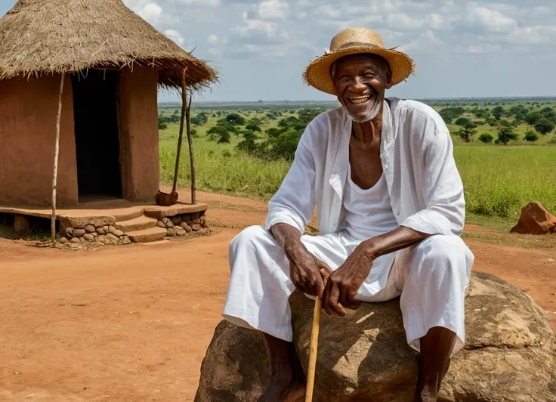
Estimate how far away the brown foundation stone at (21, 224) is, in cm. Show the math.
Edges: (21, 214), (21, 235)
Real size ≈ 26.5 cm
Size in the image = 235 − 214 = 21 px
Focal length ≈ 730 px
Distance from the camera = focal length × real size ÷ size in the image = 730 × 26.5 ÷ 21 = 921.2 cm
